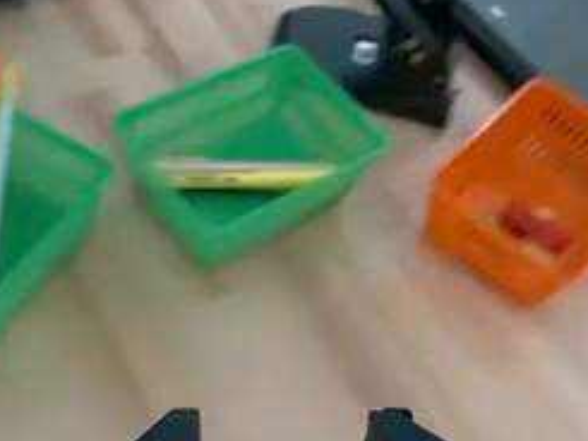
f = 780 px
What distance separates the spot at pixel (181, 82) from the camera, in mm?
approximately 609 mm

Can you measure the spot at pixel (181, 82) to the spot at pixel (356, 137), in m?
approximately 0.153 m

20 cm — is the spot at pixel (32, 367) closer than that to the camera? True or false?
false

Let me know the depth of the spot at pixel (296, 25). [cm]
approximately 65.7 cm

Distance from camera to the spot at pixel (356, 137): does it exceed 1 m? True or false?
false

